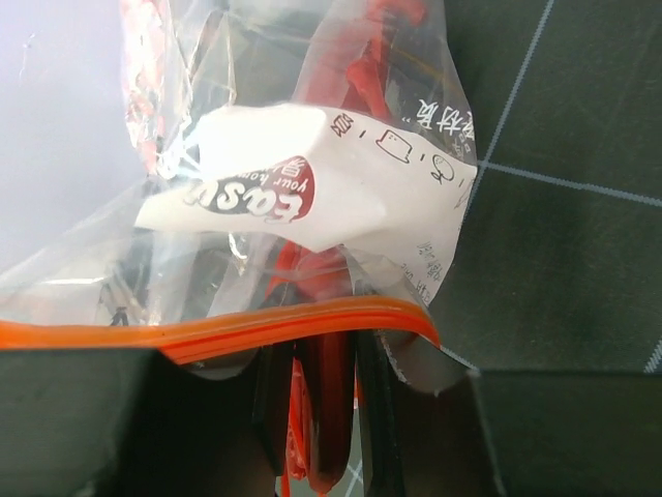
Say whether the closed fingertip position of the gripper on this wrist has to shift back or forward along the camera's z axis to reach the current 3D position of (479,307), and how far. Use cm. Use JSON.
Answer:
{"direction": "forward", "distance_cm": 7.4}

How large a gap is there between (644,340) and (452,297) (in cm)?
9.1

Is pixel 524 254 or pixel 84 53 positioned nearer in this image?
pixel 524 254

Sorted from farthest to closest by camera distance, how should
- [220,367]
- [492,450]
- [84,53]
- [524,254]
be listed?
1. [84,53]
2. [524,254]
3. [220,367]
4. [492,450]

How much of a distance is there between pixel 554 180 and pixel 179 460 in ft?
0.70

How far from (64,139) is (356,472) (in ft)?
2.01

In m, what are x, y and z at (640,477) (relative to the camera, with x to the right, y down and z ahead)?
(0.022, 0.016, 0.029)

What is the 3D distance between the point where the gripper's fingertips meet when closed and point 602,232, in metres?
0.14

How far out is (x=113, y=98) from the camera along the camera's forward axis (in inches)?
24.14

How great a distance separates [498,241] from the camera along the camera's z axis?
221 mm

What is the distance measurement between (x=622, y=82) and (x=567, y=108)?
0.078 ft

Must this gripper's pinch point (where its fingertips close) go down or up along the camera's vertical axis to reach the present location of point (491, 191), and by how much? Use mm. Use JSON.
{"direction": "up", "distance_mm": 50}

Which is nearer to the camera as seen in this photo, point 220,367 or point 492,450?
point 492,450

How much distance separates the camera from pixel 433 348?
88 millimetres

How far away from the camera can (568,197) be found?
0.20 meters

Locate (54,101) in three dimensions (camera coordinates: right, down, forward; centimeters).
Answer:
(-39.6, -20.8, 57.0)

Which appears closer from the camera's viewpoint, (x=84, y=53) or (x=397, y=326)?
(x=397, y=326)

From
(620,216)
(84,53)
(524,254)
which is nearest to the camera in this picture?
(620,216)

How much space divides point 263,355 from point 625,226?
17.7cm

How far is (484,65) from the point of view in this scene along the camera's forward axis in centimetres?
24.0

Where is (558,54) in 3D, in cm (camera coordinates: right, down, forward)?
(11.8, -10.1, 21.0)

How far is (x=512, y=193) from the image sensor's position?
0.717 ft

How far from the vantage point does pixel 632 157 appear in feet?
0.59

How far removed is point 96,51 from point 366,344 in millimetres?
667

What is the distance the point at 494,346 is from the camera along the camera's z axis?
0.704ft

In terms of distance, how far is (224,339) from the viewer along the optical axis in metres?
0.09

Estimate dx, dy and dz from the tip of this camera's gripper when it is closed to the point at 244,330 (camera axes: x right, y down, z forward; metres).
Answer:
(-0.017, 0.000, -0.060)
